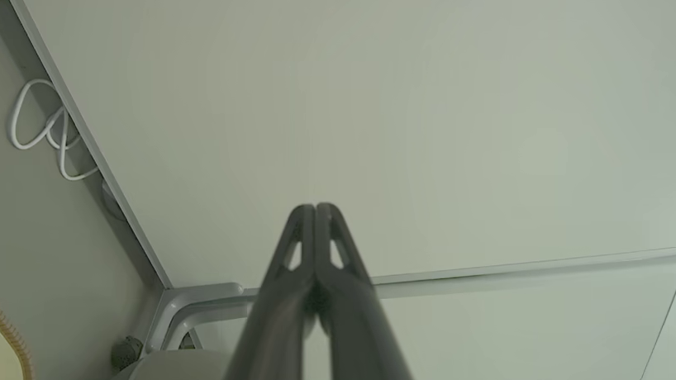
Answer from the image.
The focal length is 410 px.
- Say whether the point at (221,228) sits closer to the lens than the point at (445,41) does. Reply YES or NO.
- NO
- Say whether the point at (319,19) sits closer to the lens than the point at (519,119) does. Reply YES or NO.
- YES
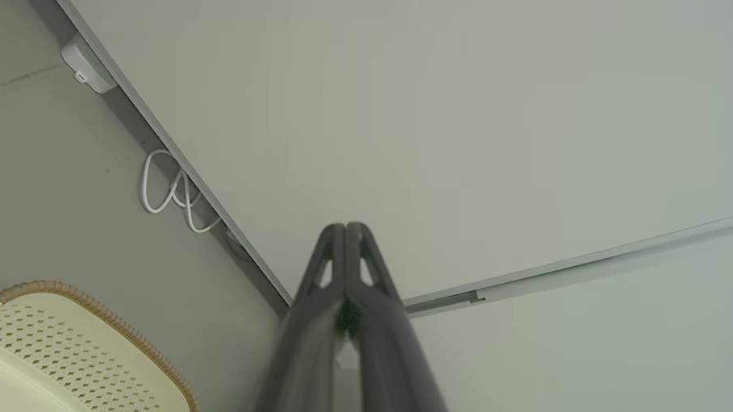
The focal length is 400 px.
- Say whether the point at (19,316) sits closer to the lens than the point at (19,230) does. Reply YES or NO.
- YES
- Say whether the point at (460,84) sits closer to the lens than the basket located at (35,405) does. Reply YES or NO.
- NO
